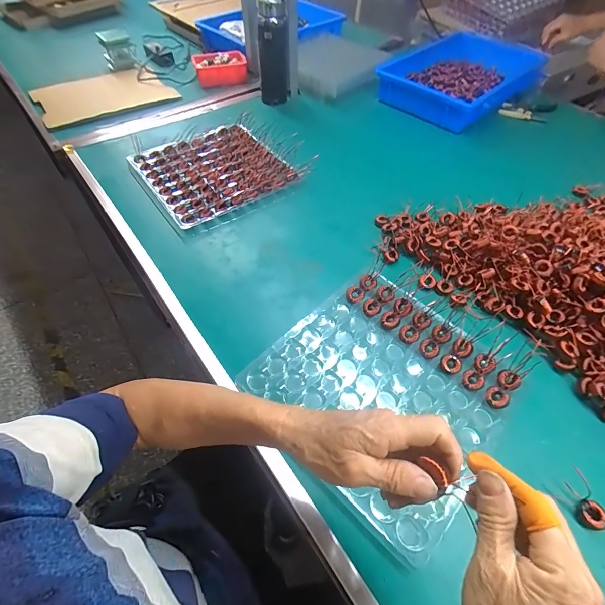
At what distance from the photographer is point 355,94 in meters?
0.965

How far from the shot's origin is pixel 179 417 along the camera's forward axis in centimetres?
33.0

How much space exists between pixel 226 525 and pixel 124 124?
89.4 centimetres

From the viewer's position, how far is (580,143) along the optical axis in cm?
91.0

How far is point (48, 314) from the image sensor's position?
1.342 metres

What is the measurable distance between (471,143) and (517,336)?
721 millimetres

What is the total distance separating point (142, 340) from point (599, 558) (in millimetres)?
1358

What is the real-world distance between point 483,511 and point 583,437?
1.008ft

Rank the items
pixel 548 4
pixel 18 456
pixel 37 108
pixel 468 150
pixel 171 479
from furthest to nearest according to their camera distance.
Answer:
pixel 548 4, pixel 468 150, pixel 37 108, pixel 171 479, pixel 18 456

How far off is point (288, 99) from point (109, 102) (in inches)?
18.09

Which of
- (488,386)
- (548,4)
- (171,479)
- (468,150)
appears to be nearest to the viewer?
(488,386)

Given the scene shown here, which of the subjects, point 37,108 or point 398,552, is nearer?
point 398,552

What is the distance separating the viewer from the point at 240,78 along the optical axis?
0.981m

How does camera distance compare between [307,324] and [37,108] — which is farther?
[37,108]

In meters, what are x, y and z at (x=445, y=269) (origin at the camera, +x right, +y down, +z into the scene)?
(0.242, -0.056, 0.572)

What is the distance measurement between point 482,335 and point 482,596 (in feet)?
1.096

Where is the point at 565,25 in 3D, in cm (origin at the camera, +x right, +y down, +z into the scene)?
(89.7, -94.5, 115.2)

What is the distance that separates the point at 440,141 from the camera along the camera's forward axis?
3.110ft

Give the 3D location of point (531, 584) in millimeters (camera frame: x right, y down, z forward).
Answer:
(133, 163, 195)

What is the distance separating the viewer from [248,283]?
0.556 m

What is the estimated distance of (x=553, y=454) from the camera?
41.5 cm

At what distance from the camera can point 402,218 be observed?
25.38 inches

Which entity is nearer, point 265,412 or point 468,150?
point 265,412
